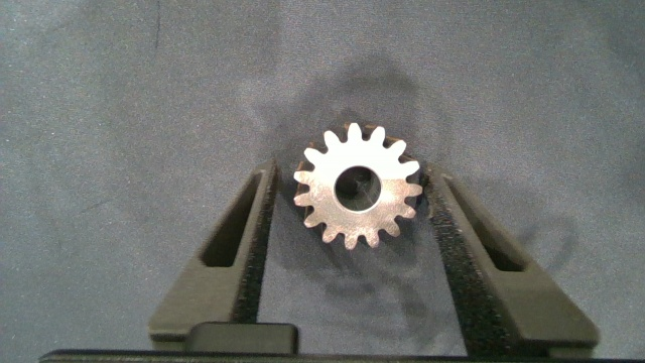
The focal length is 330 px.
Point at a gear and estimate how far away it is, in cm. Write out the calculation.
Location: (355, 217)
Edges: (313, 148), (395, 217)
Apparent size = √((395 − 313)² + (217 − 148)²) = 107 px
Actual size ≈ 3.7 cm
Depth = focal length × actual size ÷ apparent size = 330 × 3.7 ÷ 107 = 11.4 cm
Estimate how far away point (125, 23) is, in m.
0.113
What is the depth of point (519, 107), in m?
0.124
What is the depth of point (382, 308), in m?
0.140
